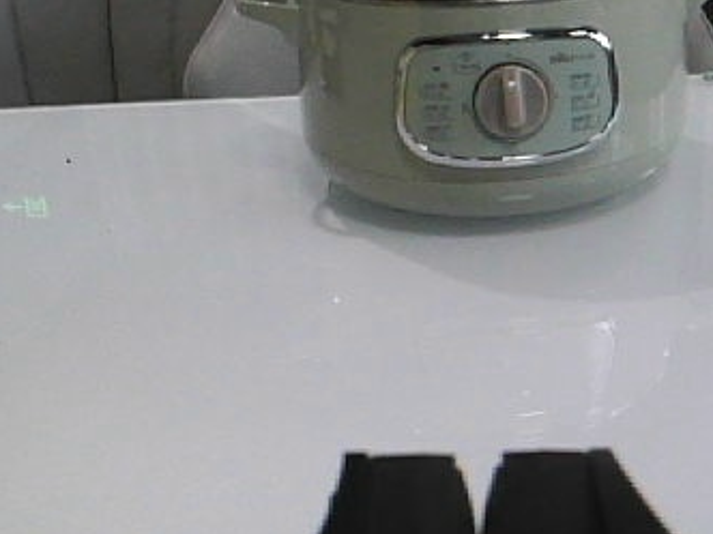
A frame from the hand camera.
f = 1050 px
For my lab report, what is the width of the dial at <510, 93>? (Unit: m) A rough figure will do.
Looks like 0.04 m.
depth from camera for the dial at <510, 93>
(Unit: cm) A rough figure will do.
It's about 56 cm away.
